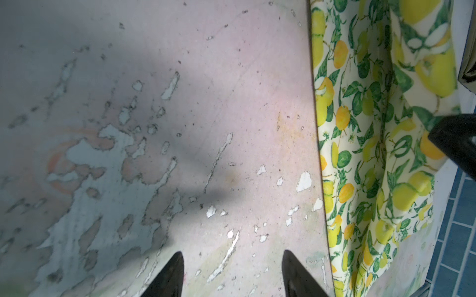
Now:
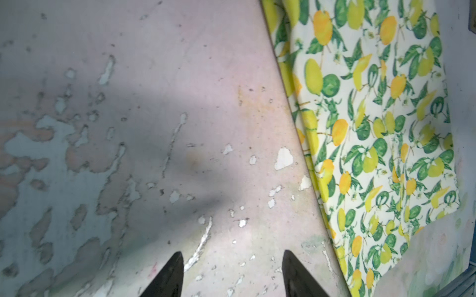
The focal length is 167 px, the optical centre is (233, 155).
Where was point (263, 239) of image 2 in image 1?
[277, 253]
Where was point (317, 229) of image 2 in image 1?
[320, 246]
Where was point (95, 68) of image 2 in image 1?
[161, 83]
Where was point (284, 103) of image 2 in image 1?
[313, 131]
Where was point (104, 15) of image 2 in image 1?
[177, 32]
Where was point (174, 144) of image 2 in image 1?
[218, 161]
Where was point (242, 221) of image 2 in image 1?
[263, 237]
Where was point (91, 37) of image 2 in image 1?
[162, 52]
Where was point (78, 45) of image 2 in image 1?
[150, 59]
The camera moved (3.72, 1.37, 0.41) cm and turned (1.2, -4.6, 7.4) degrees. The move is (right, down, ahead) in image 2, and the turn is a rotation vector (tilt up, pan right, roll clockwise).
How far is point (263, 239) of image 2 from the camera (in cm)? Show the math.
Same point in image 1: (277, 253)
Lens distortion: small, but non-square pixels can throw off triangulation
Depth ~ 14.2 cm
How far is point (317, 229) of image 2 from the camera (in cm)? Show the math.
Same point in image 1: (320, 246)
Lens distortion: small, but non-square pixels can throw off triangulation
Depth ~ 17.0 cm
